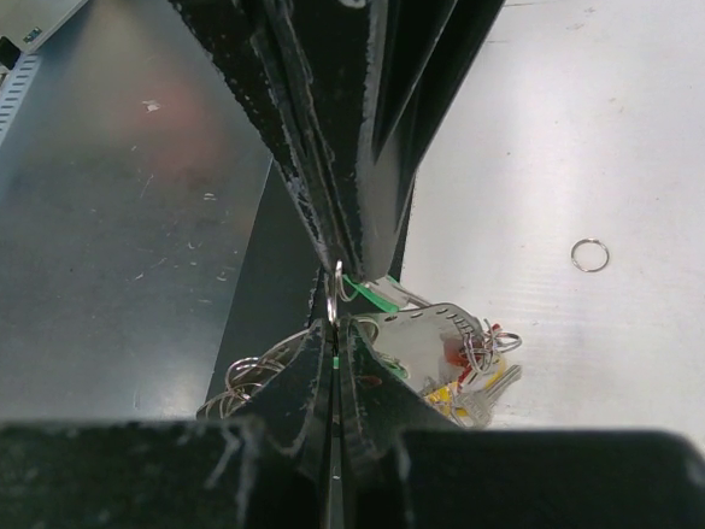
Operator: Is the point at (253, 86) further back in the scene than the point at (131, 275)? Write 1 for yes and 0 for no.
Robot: 0
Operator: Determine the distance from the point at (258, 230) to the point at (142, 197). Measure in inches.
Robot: About 5.1 inches.
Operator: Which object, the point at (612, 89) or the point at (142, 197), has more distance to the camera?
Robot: The point at (142, 197).
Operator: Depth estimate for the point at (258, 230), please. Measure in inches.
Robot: About 16.5 inches.
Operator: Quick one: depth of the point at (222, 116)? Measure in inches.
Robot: About 19.1 inches.
